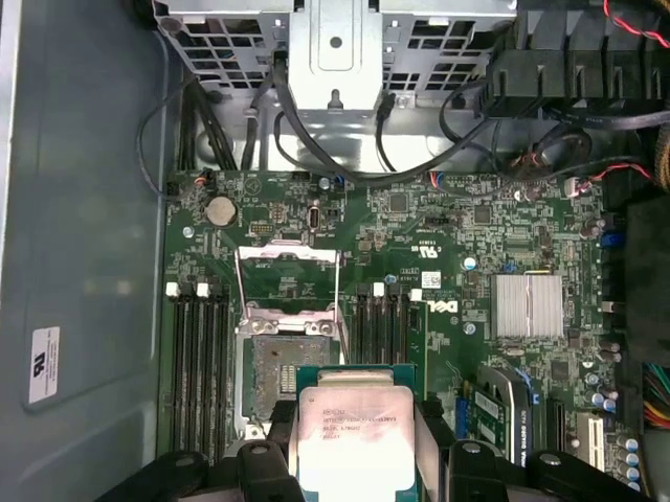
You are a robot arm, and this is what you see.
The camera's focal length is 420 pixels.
> left or right: which way does the chip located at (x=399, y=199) go to reach the silver heatsink?
Right
> Considering only the image's vertical axis, to reach the silver heatsink, which way does the chip need to move?
Down
> Is the silver heatsink narrow enough for a parallel gripper with a 0.025 meters stroke?
No
